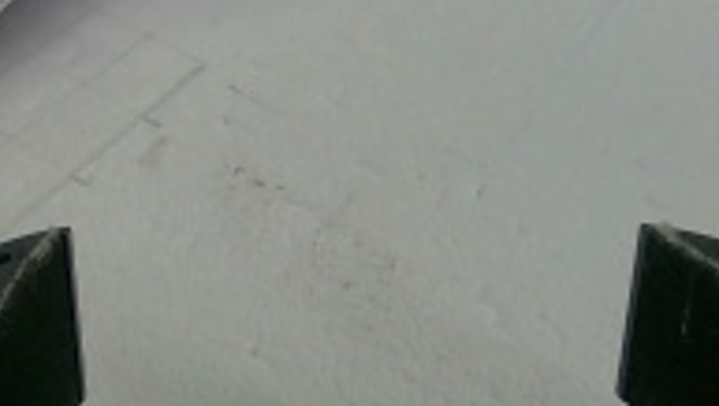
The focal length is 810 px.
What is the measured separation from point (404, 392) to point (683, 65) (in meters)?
0.13

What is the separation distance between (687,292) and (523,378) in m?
0.07

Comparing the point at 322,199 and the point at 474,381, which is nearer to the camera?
the point at 474,381

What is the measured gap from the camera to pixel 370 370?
0.15 metres

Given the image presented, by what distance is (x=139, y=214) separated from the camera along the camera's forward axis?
0.17 meters

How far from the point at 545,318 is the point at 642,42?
9.8 cm

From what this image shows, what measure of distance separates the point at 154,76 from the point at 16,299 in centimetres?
13.1

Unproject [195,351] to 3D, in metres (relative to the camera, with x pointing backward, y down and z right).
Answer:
(-0.152, 0.029, -0.032)

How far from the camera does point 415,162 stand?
0.19 m

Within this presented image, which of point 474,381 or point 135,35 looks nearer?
point 474,381

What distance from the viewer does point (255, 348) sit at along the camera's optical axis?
0.504ft

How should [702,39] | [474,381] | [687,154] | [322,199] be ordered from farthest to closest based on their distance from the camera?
[702,39] > [687,154] > [322,199] > [474,381]

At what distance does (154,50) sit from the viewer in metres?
0.21

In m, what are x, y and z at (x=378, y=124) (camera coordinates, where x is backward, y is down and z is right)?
(-0.197, -0.019, 0.004)

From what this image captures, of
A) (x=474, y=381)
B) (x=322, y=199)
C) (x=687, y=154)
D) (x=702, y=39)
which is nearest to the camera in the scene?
(x=474, y=381)

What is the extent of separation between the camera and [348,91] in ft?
0.67

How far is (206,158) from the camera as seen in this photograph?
18.5cm

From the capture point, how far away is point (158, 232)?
17.0 centimetres

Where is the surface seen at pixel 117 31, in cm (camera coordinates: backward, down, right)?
(-21.2, -4.6, -6.5)

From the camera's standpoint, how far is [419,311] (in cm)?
16.3

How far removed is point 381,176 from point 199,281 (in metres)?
0.05

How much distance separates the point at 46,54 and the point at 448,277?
0.12 meters

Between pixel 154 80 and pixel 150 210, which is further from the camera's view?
pixel 154 80
